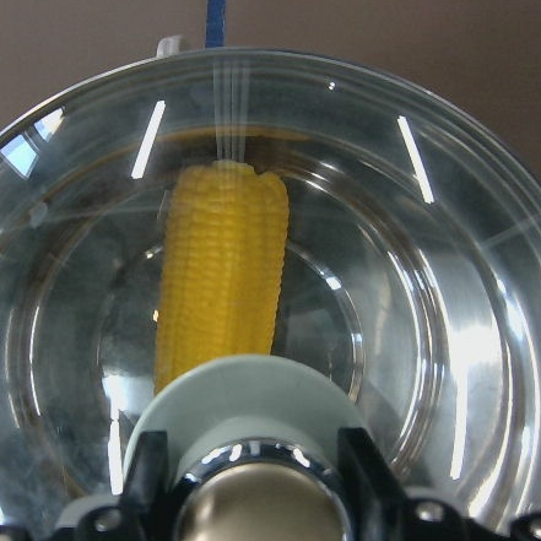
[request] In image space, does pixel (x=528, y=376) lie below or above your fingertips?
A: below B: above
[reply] B
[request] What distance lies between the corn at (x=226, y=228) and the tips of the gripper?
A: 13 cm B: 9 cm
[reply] B
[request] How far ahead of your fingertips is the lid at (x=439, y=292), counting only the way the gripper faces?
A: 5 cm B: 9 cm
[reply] B
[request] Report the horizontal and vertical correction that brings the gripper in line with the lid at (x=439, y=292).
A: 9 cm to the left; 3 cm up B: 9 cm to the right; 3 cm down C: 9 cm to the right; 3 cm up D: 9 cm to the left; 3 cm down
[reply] C
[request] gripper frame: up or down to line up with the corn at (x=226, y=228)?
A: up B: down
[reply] A
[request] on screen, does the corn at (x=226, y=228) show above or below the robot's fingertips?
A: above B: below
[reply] A
